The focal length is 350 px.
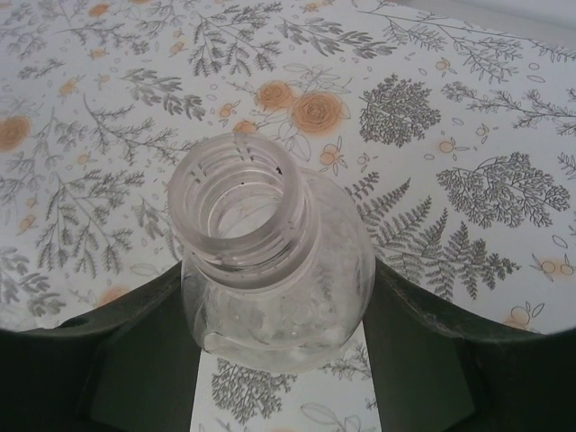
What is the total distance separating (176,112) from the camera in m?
0.303

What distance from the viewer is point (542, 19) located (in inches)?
10.73

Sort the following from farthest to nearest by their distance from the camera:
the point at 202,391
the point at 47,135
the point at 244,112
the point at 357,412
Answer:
the point at 47,135 → the point at 244,112 → the point at 202,391 → the point at 357,412

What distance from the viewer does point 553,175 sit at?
0.221m

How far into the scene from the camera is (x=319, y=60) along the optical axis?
29.3cm

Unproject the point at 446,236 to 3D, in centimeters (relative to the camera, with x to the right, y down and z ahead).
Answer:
(9.8, 1.3, 22.0)

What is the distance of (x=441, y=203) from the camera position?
22.8 centimetres

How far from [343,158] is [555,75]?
16.0cm

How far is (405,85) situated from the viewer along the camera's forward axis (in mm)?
268

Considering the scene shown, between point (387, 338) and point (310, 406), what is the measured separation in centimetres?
11.9

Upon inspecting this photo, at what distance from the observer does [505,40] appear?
26.6cm

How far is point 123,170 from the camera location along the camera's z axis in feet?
0.952

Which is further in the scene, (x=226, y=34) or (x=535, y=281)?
(x=226, y=34)

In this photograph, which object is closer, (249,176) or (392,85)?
(249,176)

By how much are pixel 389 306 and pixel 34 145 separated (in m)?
0.355

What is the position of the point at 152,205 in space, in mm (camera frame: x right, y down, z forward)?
(-105, -7, 271)

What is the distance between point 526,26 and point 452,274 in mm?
208

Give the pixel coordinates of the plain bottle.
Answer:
(271, 271)
